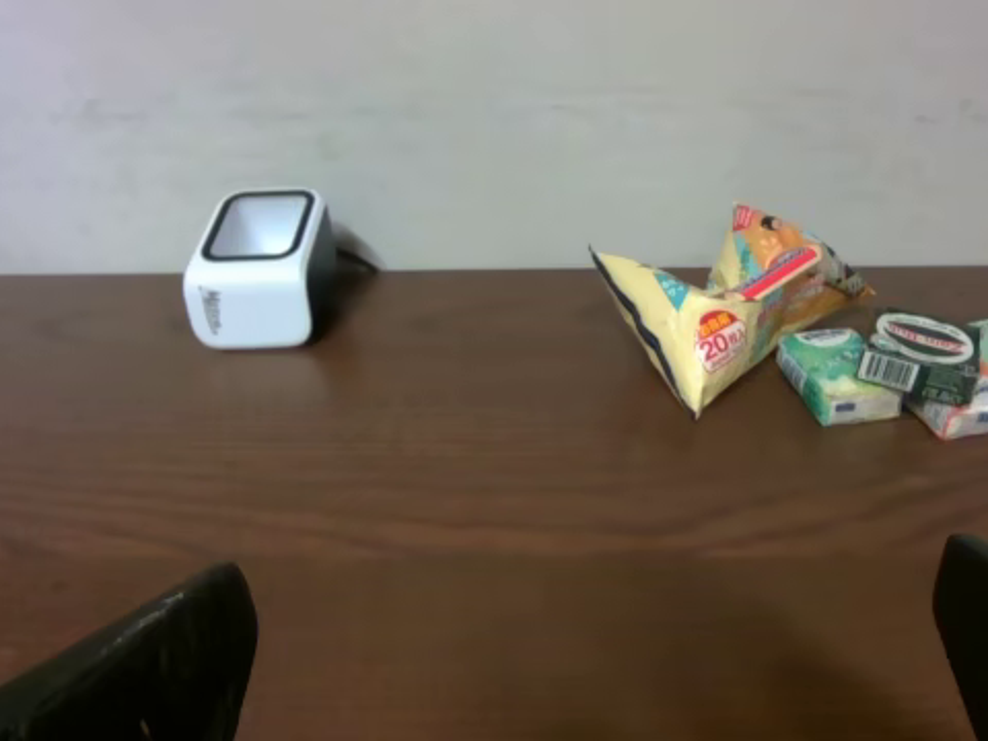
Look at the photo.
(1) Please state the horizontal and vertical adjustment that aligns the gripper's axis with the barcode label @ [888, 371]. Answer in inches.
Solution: 7.1 right; 3.7 down
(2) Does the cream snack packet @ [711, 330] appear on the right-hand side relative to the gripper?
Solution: yes
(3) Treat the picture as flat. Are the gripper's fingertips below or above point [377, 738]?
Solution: above
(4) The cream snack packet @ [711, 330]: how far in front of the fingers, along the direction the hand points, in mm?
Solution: 315
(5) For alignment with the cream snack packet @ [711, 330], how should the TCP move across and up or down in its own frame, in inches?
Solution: 3.1 right; 3.1 down
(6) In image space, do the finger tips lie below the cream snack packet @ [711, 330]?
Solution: yes
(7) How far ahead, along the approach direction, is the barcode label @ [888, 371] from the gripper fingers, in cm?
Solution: 28.6
